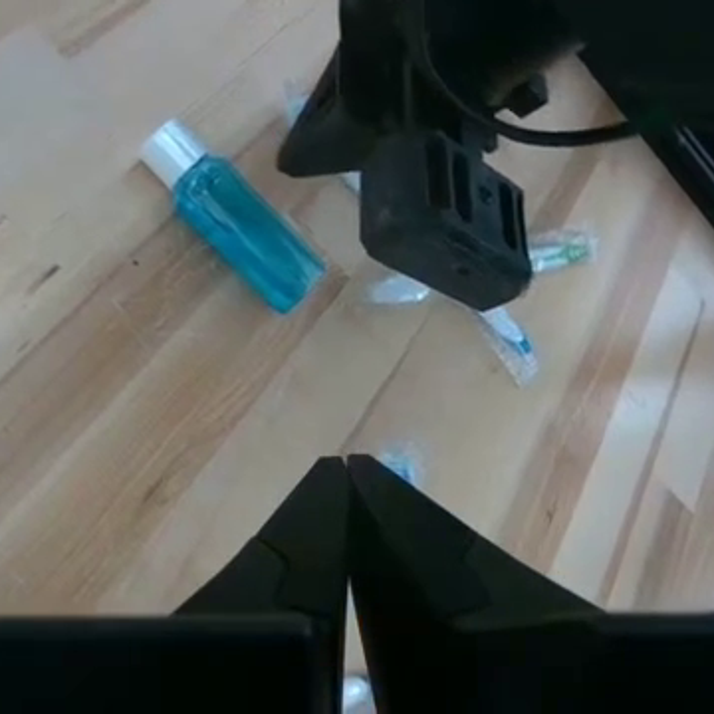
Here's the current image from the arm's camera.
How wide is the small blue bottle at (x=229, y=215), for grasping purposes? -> 3.1 cm
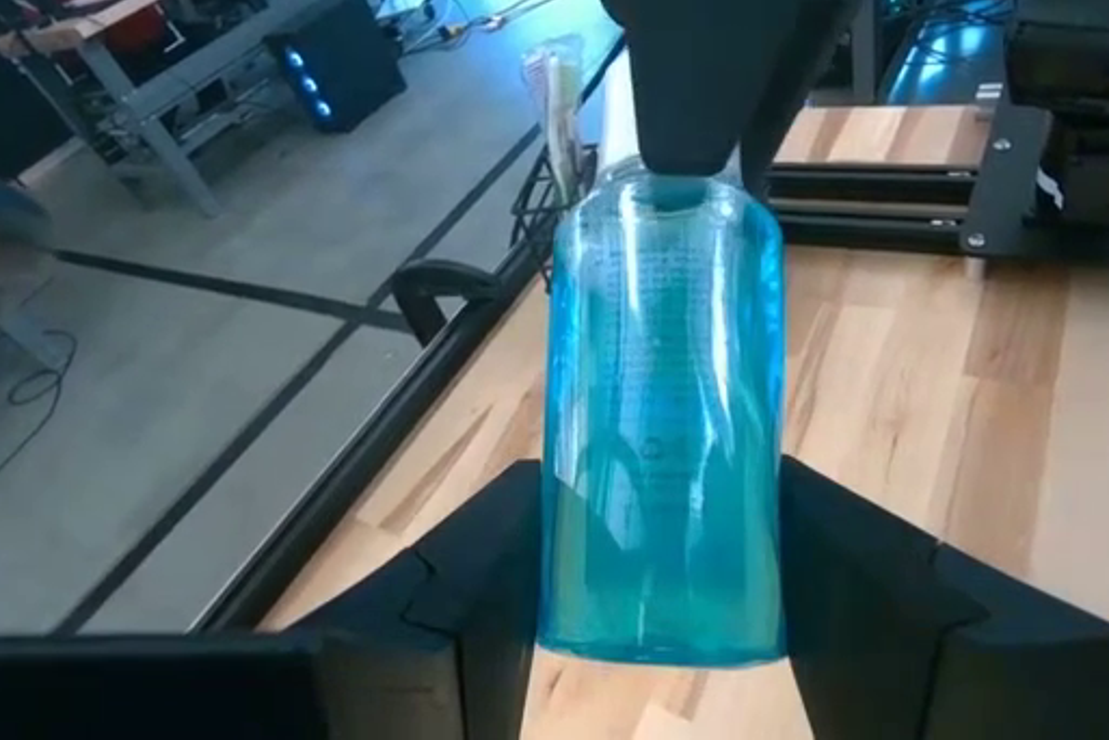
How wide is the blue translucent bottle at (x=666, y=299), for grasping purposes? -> 3.3 cm
